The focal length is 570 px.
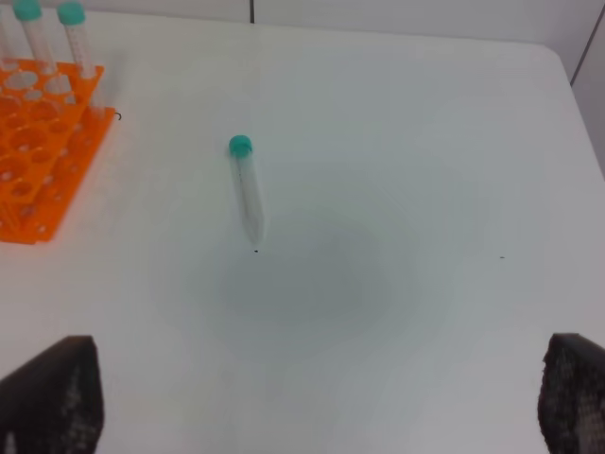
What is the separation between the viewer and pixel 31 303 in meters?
0.432

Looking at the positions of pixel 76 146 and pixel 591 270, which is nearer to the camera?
pixel 591 270

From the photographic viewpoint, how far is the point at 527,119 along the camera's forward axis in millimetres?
603

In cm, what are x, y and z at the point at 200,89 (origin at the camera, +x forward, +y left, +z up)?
(61.7, 10.7, 15.2)

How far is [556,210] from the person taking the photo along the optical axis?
516mm

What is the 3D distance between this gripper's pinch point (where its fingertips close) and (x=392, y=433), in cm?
28.1

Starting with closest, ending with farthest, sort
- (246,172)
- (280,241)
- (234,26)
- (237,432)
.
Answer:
(237,432) < (280,241) < (246,172) < (234,26)

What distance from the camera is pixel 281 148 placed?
0.560m

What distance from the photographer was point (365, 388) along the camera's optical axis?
0.396m

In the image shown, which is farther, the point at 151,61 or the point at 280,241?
the point at 151,61

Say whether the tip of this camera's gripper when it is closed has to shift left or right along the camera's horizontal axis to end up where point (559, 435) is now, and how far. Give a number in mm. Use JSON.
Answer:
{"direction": "right", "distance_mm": 46}

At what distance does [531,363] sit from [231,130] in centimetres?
34.6

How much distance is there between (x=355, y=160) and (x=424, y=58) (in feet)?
0.670

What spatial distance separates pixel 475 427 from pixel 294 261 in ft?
0.596

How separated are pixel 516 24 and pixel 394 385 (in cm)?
49.9

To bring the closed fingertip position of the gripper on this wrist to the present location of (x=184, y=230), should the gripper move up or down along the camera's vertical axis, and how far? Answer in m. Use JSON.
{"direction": "up", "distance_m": 0.031}

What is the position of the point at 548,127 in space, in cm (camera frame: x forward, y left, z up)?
(59.6, -25.7, 10.7)

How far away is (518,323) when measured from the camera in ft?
1.430

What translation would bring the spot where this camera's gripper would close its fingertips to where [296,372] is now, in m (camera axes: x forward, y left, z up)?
(0.282, 0.007, -0.069)

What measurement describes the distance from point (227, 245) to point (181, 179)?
9.1 centimetres

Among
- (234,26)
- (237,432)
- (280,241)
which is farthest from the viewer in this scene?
(234,26)

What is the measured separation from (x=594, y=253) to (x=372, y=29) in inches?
15.08

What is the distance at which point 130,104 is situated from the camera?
0.595 metres

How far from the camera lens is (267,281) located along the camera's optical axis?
0.452 metres

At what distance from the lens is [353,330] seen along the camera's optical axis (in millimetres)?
426

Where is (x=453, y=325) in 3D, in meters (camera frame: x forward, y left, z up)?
(0.432, -0.115, -0.072)

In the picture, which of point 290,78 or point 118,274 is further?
point 290,78
